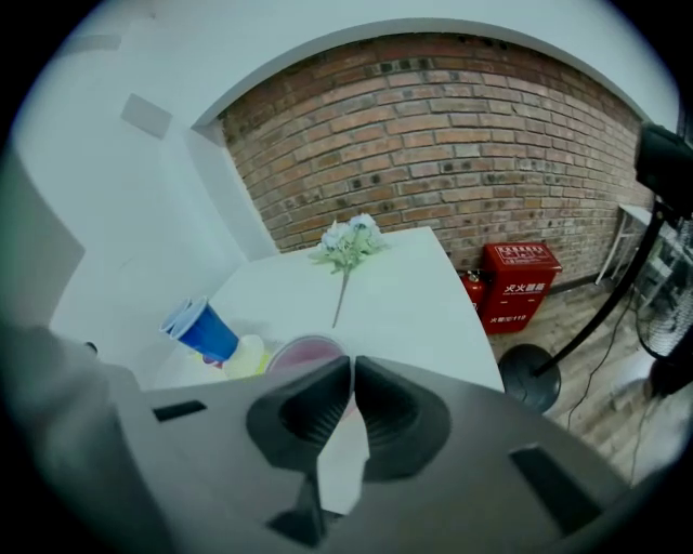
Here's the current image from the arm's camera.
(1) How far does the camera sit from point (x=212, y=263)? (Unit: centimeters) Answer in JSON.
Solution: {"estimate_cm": 62.0}
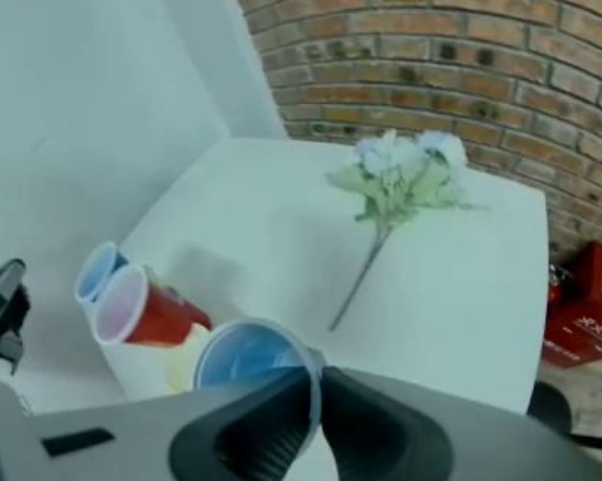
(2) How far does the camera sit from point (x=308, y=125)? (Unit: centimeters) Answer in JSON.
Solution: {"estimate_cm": 70.3}
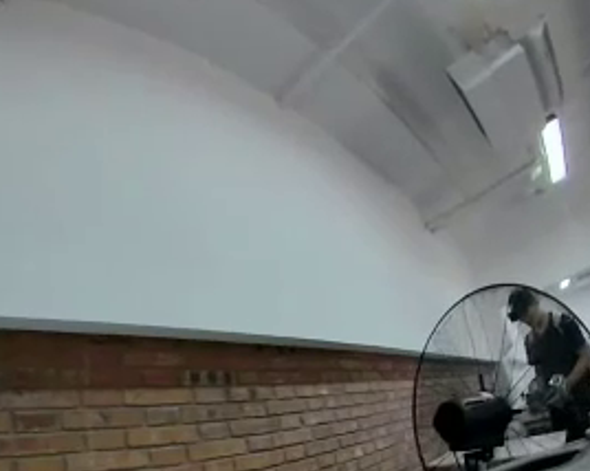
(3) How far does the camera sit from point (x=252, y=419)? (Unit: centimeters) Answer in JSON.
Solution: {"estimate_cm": 102.5}
